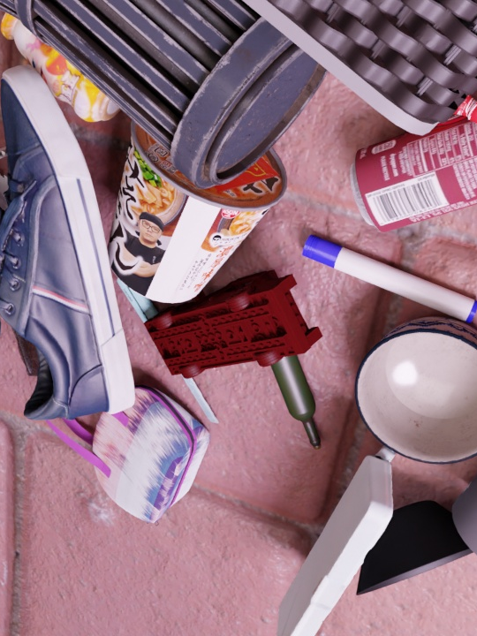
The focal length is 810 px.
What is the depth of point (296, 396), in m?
0.698
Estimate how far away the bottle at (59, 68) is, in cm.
63.9
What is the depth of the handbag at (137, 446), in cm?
78.8
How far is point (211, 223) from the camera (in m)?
0.572
